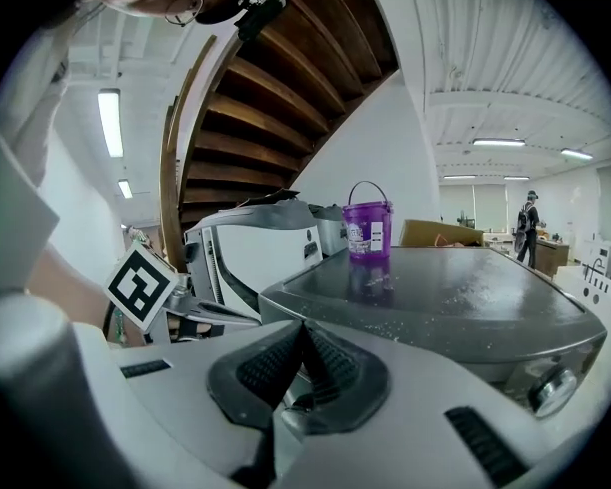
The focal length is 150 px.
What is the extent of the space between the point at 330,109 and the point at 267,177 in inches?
38.99

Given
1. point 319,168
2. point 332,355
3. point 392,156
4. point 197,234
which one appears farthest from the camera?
point 319,168

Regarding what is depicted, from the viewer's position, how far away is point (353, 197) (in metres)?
1.495

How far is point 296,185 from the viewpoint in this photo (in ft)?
5.893

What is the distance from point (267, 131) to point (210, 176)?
24.33 inches

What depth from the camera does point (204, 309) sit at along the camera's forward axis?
16.3cm

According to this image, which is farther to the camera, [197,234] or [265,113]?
[265,113]

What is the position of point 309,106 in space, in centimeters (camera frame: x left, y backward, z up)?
(-3.2, -109.5, 126.2)

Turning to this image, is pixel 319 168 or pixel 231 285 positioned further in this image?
pixel 319 168

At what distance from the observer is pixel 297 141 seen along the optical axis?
135.1 centimetres

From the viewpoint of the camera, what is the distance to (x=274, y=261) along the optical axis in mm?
528

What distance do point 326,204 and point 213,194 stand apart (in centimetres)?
120.6

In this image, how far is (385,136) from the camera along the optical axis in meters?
1.177

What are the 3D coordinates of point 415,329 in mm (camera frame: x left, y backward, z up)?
(-127, -136, -98)

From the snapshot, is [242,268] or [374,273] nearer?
[374,273]

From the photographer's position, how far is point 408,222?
853mm

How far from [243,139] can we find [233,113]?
306 mm

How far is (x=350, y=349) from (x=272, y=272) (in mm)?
487

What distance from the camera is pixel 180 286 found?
0.509 feet

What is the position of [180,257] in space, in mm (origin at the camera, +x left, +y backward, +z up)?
(1120, -1126, -114)

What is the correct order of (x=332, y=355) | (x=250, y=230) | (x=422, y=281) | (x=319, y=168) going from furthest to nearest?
1. (x=319, y=168)
2. (x=250, y=230)
3. (x=422, y=281)
4. (x=332, y=355)

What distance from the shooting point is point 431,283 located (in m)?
0.232

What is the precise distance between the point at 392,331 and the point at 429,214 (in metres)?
1.526
